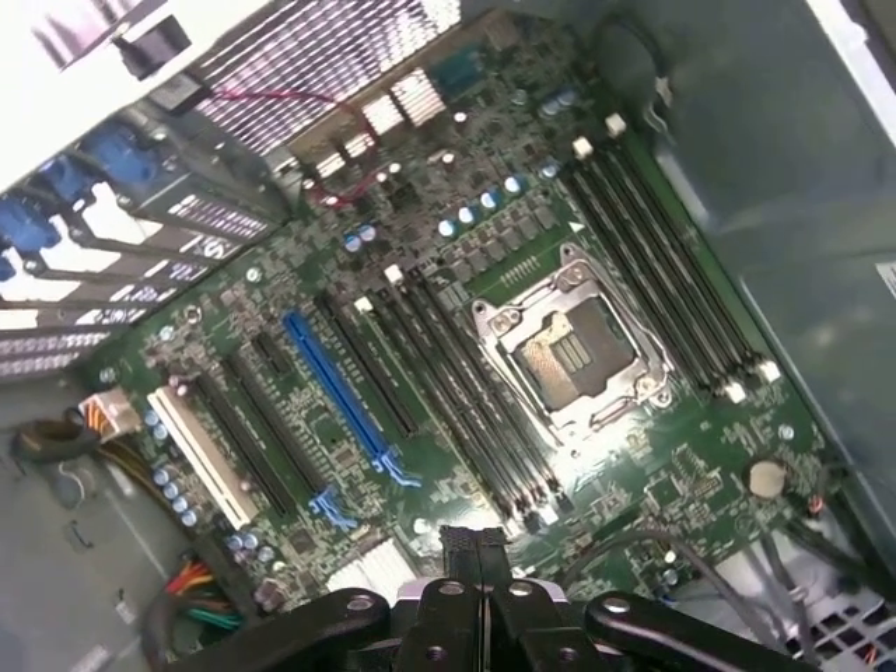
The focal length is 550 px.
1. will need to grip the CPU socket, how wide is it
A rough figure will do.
Roughly 0.08 m.
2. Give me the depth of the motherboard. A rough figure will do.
Roughly 0.30 m.
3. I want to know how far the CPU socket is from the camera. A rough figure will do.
Roughly 0.30 m.
